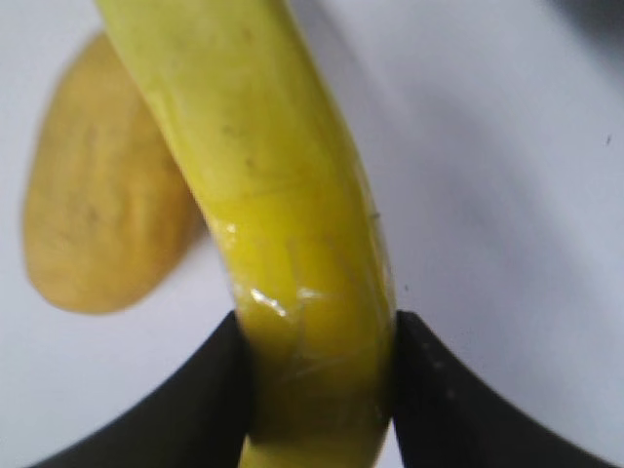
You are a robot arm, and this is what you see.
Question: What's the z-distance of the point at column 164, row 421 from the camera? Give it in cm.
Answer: 7.3 centimeters

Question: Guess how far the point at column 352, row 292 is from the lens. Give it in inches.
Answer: 3.7 inches

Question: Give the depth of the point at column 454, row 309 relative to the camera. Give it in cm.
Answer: 25.4 centimeters

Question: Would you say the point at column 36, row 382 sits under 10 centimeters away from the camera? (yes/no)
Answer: no

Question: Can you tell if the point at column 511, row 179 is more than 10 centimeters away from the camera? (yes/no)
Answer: yes

